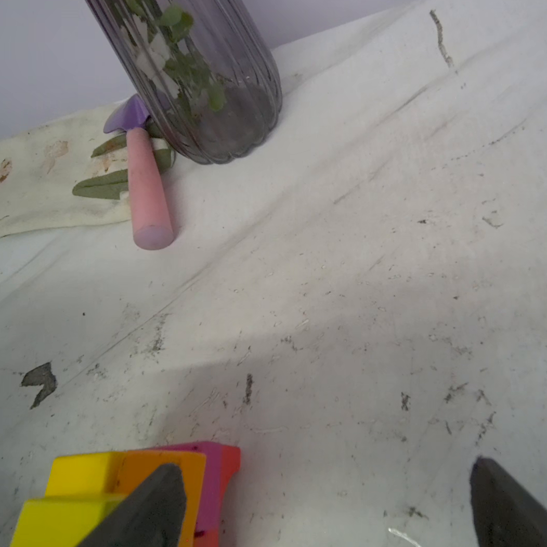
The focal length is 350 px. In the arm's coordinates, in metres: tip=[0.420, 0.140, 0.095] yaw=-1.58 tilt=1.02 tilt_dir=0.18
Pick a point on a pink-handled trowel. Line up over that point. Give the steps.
Pink-handled trowel: pixel (147, 192)
Where the gripper would land: (367, 484)
Offset right in the picture: about -0.142 m
Offset up in the picture: about 0.173 m
Picture right, in the arm's axes = (cos(yaw), sin(yaw)) = (cos(-1.58), sin(-1.58)) = (-0.009, -1.000)
Picture up, in the arm's axes = (-sin(yaw), cos(yaw)) = (1.000, -0.009)
Move = offset right * picture right + offset up * picture up = -0.142 * (-0.009, -1.000) + 0.173 * (1.000, -0.009) = (0.174, 0.140) m
Target = tip + move = (0.420, 0.140) + (0.174, 0.140) = (0.594, 0.280) m
Length of the move = sqrt(0.174^2 + 0.140^2) = 0.223 m
Lined up before moving (within 0.02 m)? 0.223 >= 0.02, so no
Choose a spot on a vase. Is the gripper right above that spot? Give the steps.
Vase: pixel (195, 57)
Where the gripper would land: (367, 484)
Offset right in the picture: about -0.076 m
Offset up in the picture: about 0.214 m
Picture right, in the arm's axes = (cos(yaw), sin(yaw)) = (cos(-1.58), sin(-1.58)) = (-0.009, -1.000)
Picture up, in the arm's axes = (-sin(yaw), cos(yaw)) = (1.000, -0.009)
Move = offset right * picture right + offset up * picture up = -0.076 * (-0.009, -1.000) + 0.214 * (1.000, -0.009) = (0.215, 0.074) m
Target = tip + move = (0.420, 0.140) + (0.215, 0.074) = (0.635, 0.214) m
Length of the move = sqrt(0.215^2 + 0.074^2) = 0.227 m
Lined up (within 0.02 m)? 0.227 >= 0.02, so no
